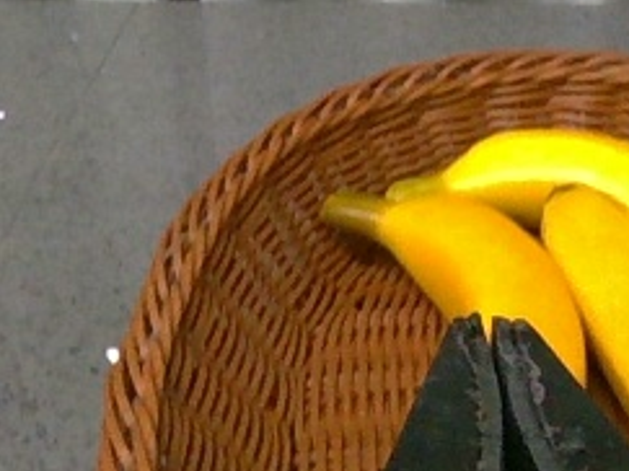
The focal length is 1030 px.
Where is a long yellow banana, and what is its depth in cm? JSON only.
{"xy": [462, 252], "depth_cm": 33.8}
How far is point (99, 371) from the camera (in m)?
0.355
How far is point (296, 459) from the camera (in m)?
0.311
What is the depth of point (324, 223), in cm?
37.7
